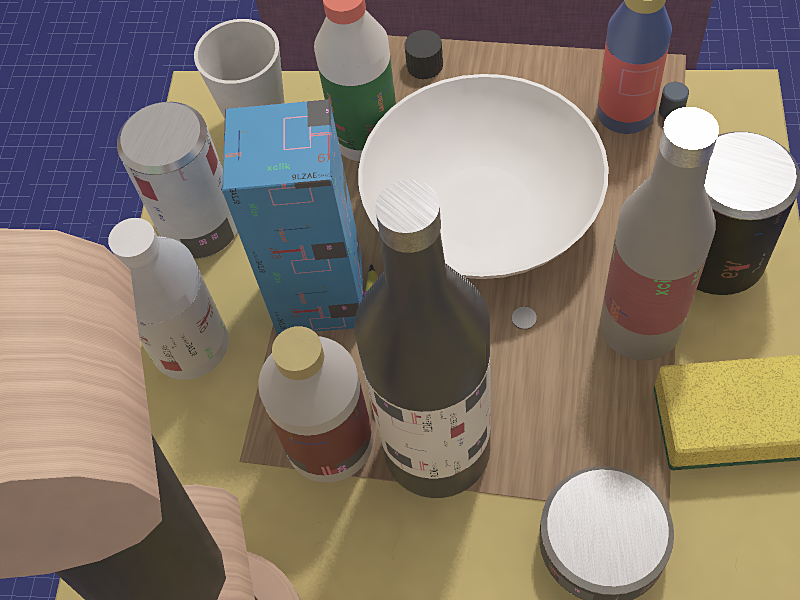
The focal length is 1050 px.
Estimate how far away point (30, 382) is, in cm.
32.5
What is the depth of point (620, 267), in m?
0.689
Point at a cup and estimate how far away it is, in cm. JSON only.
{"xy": [240, 60], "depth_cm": 87.6}
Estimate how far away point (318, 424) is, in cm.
65.4
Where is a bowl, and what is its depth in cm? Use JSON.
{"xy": [492, 169], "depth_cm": 86.1}
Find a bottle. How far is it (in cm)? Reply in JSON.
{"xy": [425, 351], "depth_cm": 55.5}
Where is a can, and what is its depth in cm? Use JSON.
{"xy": [605, 534], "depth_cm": 67.4}
